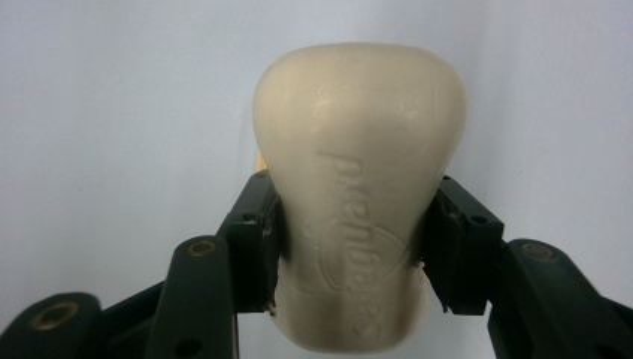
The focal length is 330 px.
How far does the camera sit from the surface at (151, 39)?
17.8 centimetres
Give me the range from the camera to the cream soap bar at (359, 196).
7.7 centimetres
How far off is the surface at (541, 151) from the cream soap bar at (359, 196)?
18.9 centimetres
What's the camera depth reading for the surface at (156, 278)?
18.9 centimetres
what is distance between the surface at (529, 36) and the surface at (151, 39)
22.6 centimetres
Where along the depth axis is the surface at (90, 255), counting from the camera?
18.4 centimetres
